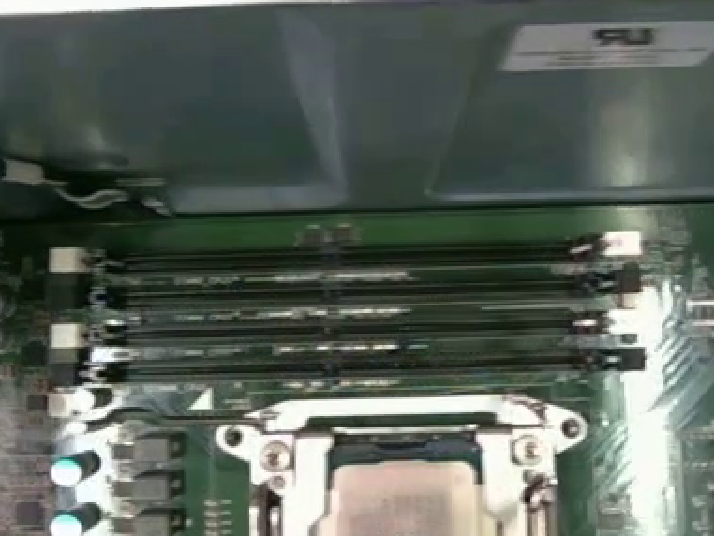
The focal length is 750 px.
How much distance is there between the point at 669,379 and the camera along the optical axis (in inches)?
8.21

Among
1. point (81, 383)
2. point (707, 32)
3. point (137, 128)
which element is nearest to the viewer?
point (707, 32)

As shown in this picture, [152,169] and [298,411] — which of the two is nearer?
[152,169]

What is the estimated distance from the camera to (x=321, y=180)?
18.5 centimetres

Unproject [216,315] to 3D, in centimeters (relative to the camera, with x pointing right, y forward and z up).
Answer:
(-4.0, 21.0, -1.4)

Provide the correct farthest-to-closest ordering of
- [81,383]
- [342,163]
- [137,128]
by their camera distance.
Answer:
[81,383] > [342,163] > [137,128]

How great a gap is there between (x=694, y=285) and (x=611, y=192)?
1.45 inches

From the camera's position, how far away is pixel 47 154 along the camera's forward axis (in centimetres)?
16.2

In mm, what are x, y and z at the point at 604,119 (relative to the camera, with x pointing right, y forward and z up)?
(47, 141, 28)

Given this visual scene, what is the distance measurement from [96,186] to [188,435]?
7.3cm

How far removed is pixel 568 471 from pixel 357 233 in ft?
0.293

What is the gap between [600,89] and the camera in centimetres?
12.4

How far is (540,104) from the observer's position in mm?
131

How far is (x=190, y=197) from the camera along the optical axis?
0.203 m

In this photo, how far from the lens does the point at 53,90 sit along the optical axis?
0.123m

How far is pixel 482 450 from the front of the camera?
200 millimetres

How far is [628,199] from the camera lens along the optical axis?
0.696ft

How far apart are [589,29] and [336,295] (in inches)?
4.85

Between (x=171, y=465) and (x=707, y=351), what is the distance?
15.5 centimetres

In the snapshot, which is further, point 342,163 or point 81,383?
point 81,383

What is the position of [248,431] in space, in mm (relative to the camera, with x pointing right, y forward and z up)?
(-30, 207, -46)

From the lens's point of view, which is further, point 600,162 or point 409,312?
point 409,312

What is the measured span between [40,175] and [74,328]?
41 mm
